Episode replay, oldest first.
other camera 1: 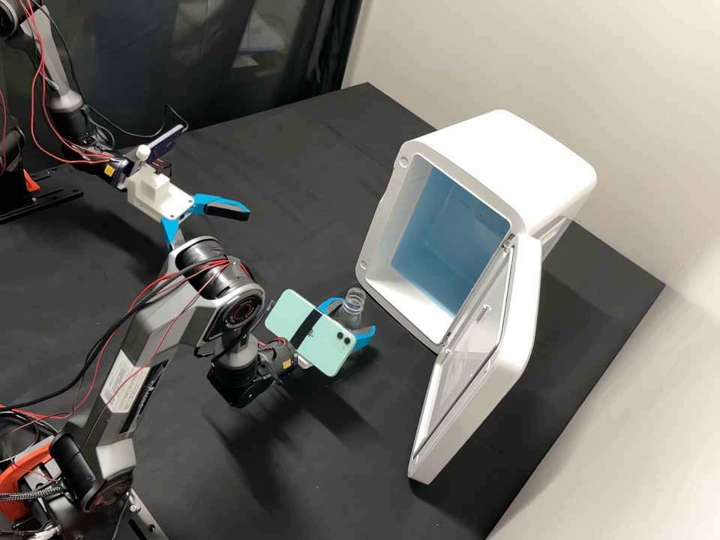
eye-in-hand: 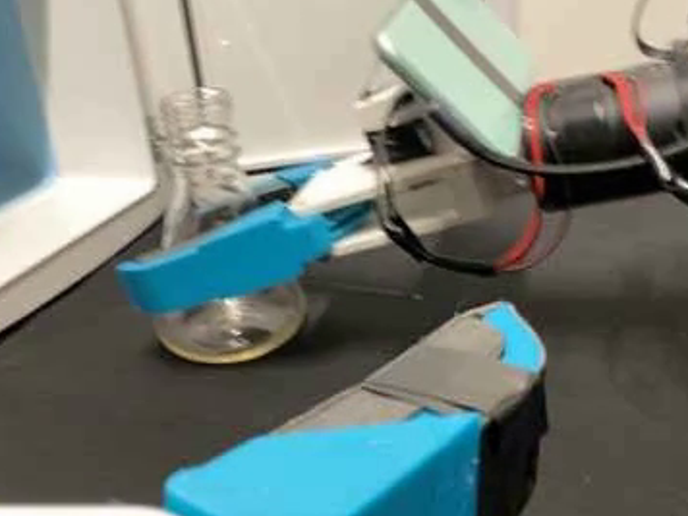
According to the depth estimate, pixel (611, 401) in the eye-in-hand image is 39 centimetres from the camera.
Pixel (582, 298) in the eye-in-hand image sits 48 centimetres from the camera.
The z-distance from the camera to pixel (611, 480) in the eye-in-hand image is 34 centimetres.
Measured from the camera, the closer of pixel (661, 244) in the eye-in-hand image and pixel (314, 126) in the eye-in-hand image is pixel (661, 244) in the eye-in-hand image.
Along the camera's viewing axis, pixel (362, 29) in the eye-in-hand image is 63 centimetres out.
